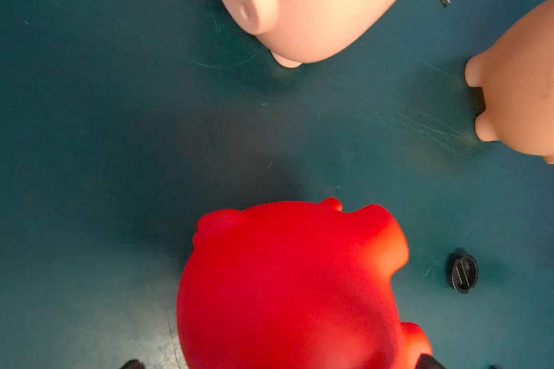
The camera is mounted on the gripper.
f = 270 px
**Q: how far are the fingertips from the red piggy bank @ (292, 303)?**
1.8 cm

